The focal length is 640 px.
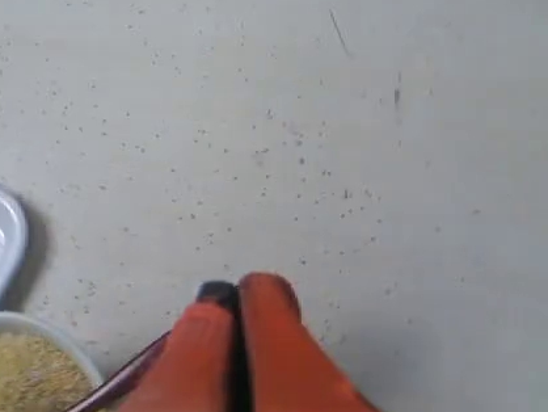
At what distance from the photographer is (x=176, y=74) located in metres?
0.377

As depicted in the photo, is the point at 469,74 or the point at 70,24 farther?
the point at 70,24

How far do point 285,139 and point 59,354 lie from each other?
0.158 m

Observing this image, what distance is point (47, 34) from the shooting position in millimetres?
397

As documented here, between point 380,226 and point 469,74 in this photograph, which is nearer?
point 380,226

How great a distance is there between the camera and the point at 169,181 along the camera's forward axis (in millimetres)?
353

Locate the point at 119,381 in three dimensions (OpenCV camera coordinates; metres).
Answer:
(-0.063, 0.071, 0.267)

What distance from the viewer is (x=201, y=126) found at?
1.189ft

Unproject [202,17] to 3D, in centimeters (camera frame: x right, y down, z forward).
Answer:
(-4.4, -11.6, 38.9)

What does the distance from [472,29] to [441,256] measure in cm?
13.5

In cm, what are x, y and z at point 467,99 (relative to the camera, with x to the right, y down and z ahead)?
(10.2, -5.7, 34.9)

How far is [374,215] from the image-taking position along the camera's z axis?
33.1 cm

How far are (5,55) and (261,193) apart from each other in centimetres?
19.2

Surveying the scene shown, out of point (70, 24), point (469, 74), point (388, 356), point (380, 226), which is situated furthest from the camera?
point (70, 24)

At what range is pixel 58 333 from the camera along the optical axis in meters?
0.279

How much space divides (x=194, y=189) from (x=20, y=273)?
10.4 centimetres

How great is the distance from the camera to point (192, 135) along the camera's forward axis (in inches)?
14.20

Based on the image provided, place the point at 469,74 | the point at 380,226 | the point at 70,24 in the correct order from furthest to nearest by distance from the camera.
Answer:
the point at 70,24 → the point at 469,74 → the point at 380,226

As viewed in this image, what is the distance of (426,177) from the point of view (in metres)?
0.335

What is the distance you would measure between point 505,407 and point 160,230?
181 mm

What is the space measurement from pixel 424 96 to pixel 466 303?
0.113m

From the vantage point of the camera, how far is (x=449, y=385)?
298 mm
